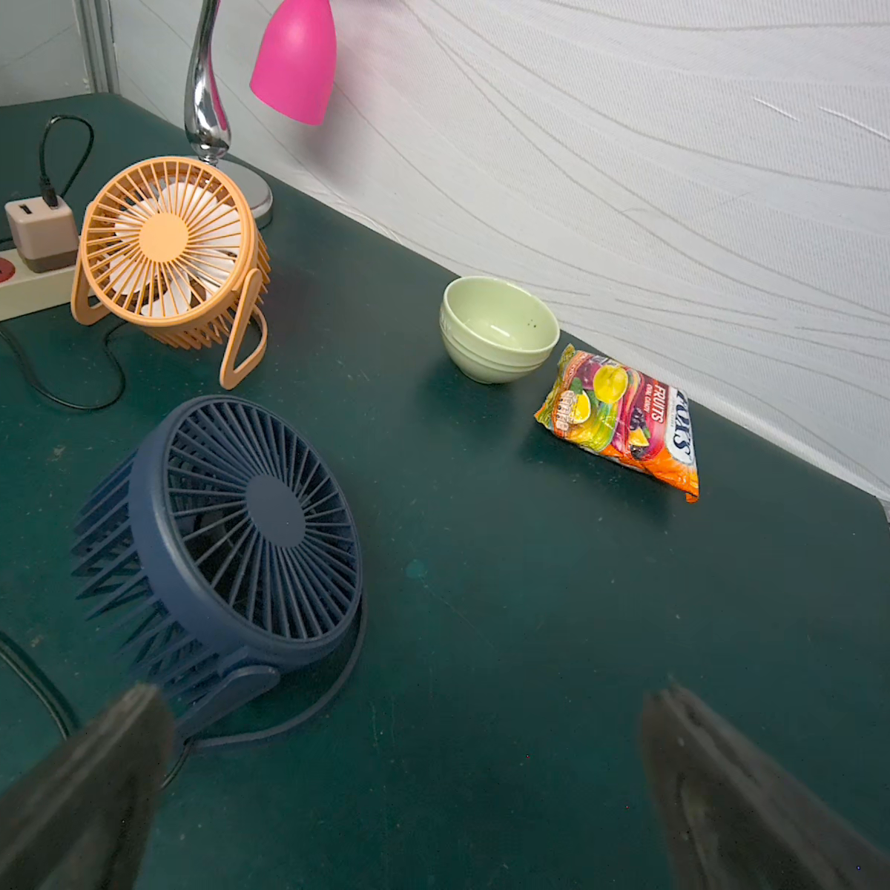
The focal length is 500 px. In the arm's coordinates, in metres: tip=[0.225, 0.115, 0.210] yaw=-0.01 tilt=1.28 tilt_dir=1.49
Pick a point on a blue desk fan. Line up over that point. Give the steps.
Blue desk fan: pixel (214, 532)
Where the gripper would land: (303, 887)
Offset right in the image ≈ -0.063 m
Offset up in the image ≈ 0.094 m
Image right, in the arm's axes = (cos(yaw), sin(yaw)) = (cos(-0.01), sin(-0.01)) = (1.000, -0.010)
Image up, in the arm's axes = (-sin(yaw), cos(yaw)) = (0.010, 1.000)
Move = offset right * image right + offset up * image up = -0.063 * (1.000, -0.010) + 0.094 * (0.010, 1.000) = (-0.062, 0.095) m
Goal = tip + move = (0.225, 0.115) + (-0.062, 0.095) = (0.163, 0.210) m
Length of the move = sqrt((-0.062)^2 + 0.095^2) = 0.113 m
Lined up before moving (within 0.02 m)? 0.113 >= 0.02, so no
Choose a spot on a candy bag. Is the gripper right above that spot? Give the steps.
Candy bag: pixel (610, 409)
Where the gripper would land: (303, 887)
Offset right in the image ≈ 0.234 m
Offset up in the image ≈ 0.318 m
Image right, in the arm's axes = (cos(yaw), sin(yaw)) = (cos(-0.01), sin(-0.01)) = (1.000, -0.010)
Image up, in the arm's axes = (-sin(yaw), cos(yaw)) = (0.010, 1.000)
Move = offset right * image right + offset up * image up = 0.234 * (1.000, -0.010) + 0.318 * (0.010, 1.000) = (0.237, 0.316) m
Goal = tip + move = (0.225, 0.115) + (0.237, 0.316) = (0.462, 0.431) m
Length of the move = sqrt(0.237^2 + 0.316^2) = 0.395 m
Lined up (within 0.02 m)? 0.395 >= 0.02, so no
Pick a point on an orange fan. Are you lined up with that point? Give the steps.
Orange fan: pixel (175, 267)
Where the gripper would land: (303, 887)
Offset right in the image ≈ -0.151 m
Offset up in the image ≈ 0.321 m
Image right, in the arm's axes = (cos(yaw), sin(yaw)) = (cos(-0.01), sin(-0.01)) = (1.000, -0.010)
Image up, in the arm's axes = (-sin(yaw), cos(yaw)) = (0.010, 1.000)
Move = offset right * image right + offset up * image up = -0.151 * (1.000, -0.010) + 0.321 * (0.010, 1.000) = (-0.148, 0.323) m
Goal = tip + move = (0.225, 0.115) + (-0.148, 0.323) = (0.077, 0.438) m
Length of the move = sqrt((-0.148)^2 + 0.323^2) = 0.355 m
Lined up (within 0.02 m)? 0.355 >= 0.02, so no
